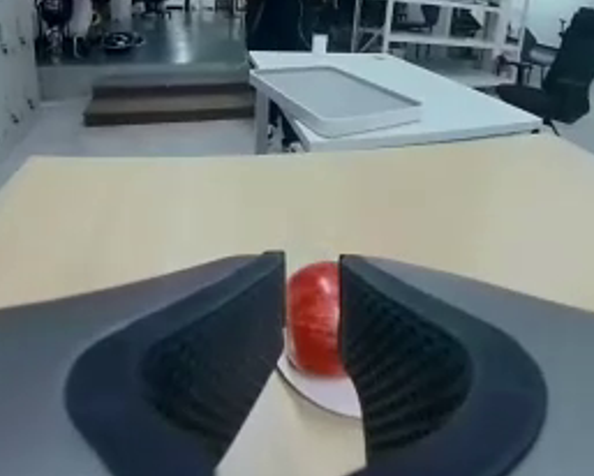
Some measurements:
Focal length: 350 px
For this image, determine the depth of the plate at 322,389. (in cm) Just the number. 25.6
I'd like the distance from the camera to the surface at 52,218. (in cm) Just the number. 38.1
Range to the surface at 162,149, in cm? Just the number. 207.9
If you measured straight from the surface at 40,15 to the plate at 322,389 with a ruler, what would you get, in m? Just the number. 3.788
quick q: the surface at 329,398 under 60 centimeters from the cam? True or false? true
